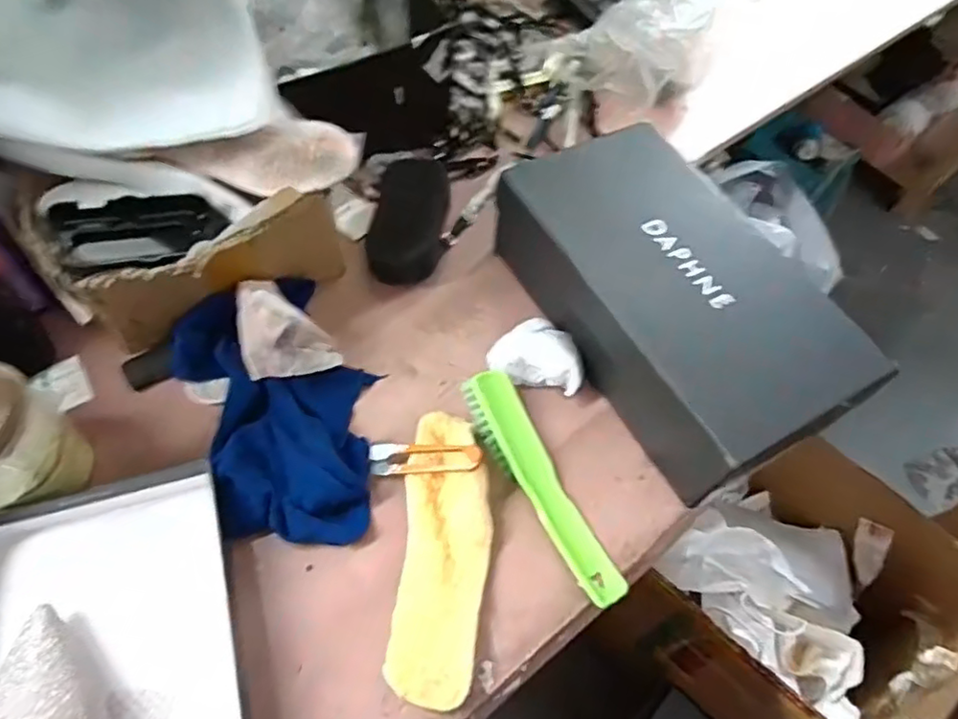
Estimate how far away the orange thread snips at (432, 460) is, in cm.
48.1
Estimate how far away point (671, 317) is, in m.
0.478
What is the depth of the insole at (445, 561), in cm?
45.7
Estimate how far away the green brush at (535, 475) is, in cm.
47.9
